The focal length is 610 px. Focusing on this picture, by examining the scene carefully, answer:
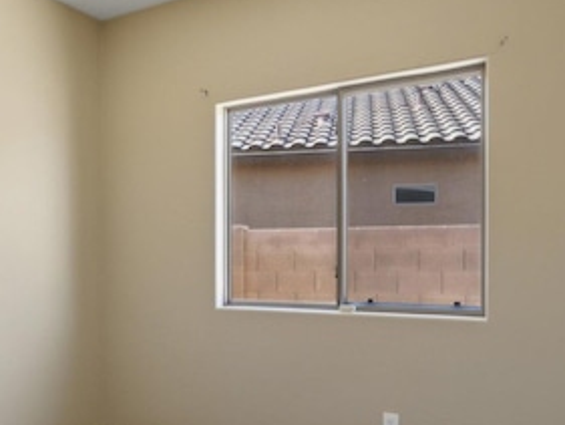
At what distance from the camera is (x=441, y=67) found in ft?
9.96

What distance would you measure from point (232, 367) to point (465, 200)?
155 cm

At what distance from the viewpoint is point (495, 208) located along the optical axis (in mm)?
2845

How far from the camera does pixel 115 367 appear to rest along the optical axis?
385 cm

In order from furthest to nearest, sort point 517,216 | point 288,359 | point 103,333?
point 103,333, point 288,359, point 517,216

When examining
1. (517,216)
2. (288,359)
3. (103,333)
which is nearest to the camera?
(517,216)

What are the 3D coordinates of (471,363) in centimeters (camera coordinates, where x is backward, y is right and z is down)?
(-285, 85, 70)

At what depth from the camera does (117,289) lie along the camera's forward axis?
3.88 metres

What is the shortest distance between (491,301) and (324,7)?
171 cm

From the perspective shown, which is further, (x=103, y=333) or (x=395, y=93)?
(x=103, y=333)

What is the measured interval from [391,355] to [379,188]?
2.85 feet

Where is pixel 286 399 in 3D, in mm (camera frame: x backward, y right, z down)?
(-3272, 14, 1022)

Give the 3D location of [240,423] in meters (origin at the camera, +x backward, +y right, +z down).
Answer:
(-3.39, -0.25, 1.21)

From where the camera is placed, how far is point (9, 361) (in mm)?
3286

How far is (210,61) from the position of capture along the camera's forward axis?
3647 millimetres

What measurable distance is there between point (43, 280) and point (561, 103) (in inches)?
113

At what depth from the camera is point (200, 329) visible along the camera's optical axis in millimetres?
3563

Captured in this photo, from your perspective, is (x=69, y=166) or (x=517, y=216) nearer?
(x=517, y=216)

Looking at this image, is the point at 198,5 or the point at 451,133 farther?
the point at 198,5

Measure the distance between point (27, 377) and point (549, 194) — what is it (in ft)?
9.50

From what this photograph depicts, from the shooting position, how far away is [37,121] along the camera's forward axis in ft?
11.6

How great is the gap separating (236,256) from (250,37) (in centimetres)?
126

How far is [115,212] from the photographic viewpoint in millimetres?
3911
